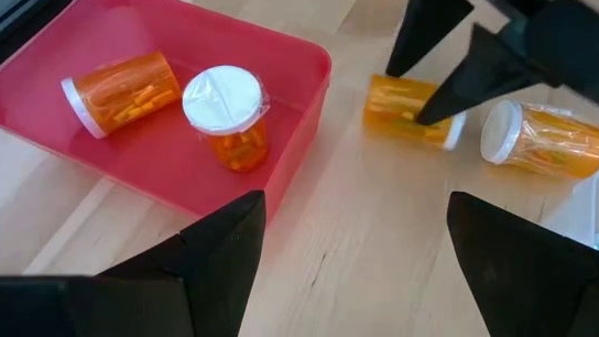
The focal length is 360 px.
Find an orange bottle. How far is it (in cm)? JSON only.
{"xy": [130, 88], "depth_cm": 24.6}
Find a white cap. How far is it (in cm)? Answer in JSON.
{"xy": [224, 97], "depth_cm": 20.4}
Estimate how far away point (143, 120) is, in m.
0.273
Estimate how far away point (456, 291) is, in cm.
22.4
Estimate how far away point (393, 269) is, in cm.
23.0
